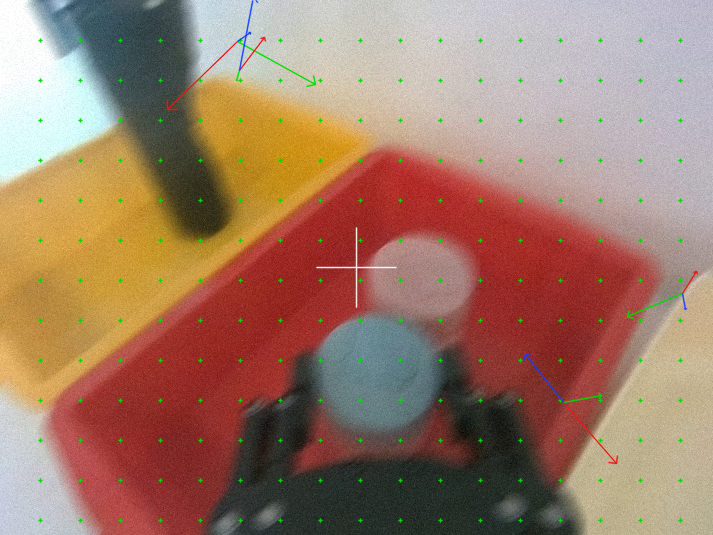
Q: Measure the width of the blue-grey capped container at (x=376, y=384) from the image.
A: Looks like 4.5 cm.
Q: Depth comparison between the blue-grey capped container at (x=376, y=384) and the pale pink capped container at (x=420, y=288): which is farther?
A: I think the pale pink capped container.
